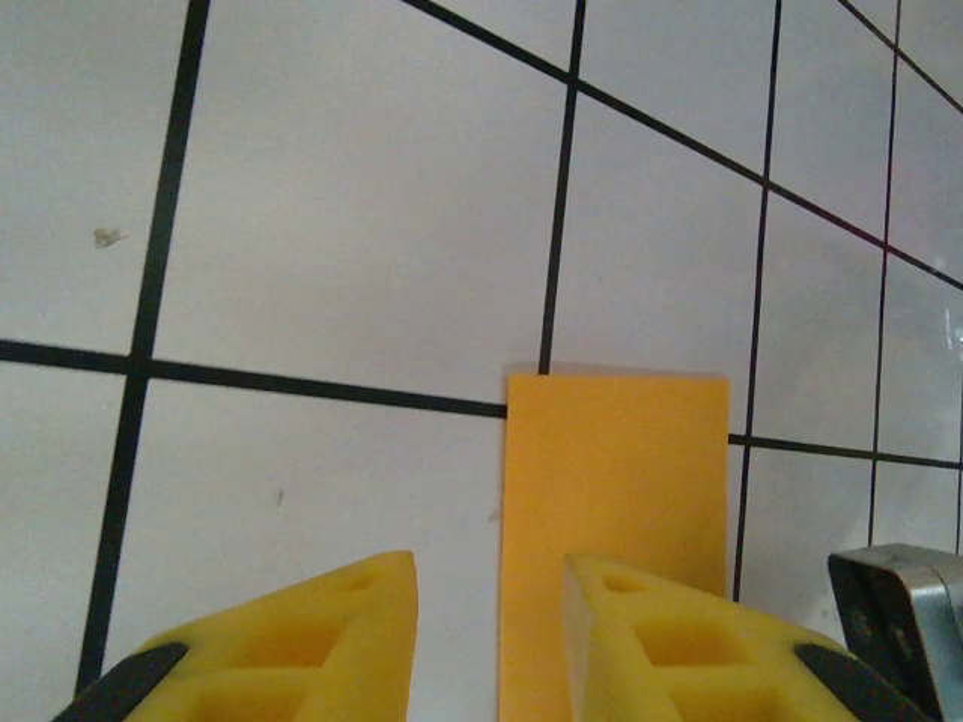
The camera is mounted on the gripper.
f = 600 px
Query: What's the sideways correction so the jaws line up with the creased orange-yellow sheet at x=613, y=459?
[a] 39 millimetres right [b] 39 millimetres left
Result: a
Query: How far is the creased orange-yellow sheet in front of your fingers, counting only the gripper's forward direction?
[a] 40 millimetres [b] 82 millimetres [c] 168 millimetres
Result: b
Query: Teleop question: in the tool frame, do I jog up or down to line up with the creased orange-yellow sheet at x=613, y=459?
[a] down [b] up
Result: a
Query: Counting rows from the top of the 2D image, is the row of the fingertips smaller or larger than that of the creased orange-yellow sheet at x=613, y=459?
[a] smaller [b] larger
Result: b
